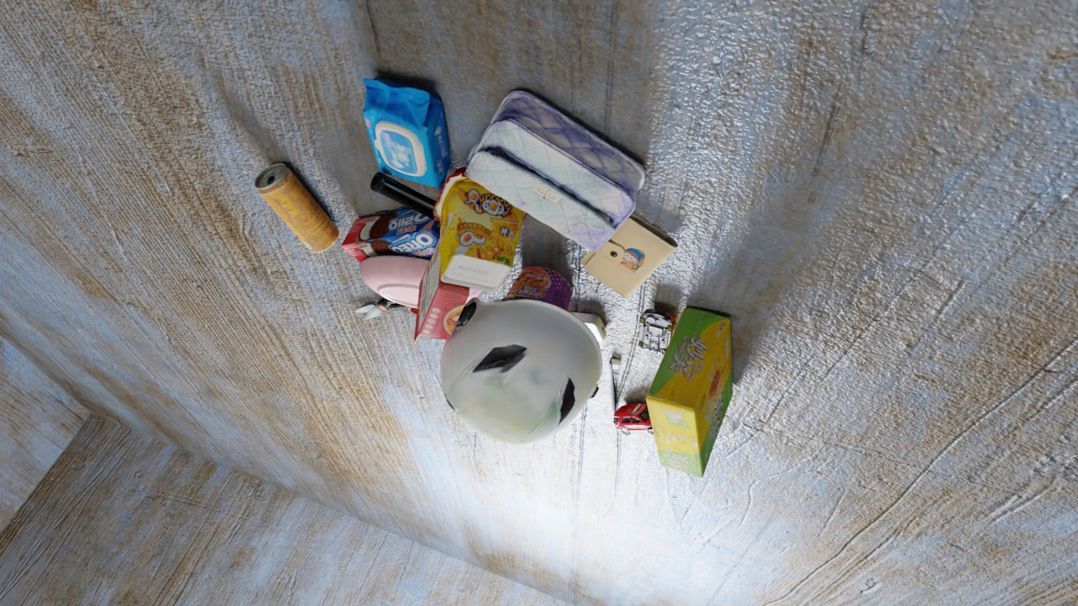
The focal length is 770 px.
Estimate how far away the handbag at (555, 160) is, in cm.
89.9
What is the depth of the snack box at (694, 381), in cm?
110.2
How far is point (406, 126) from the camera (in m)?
0.930
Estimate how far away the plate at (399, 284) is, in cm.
120.5
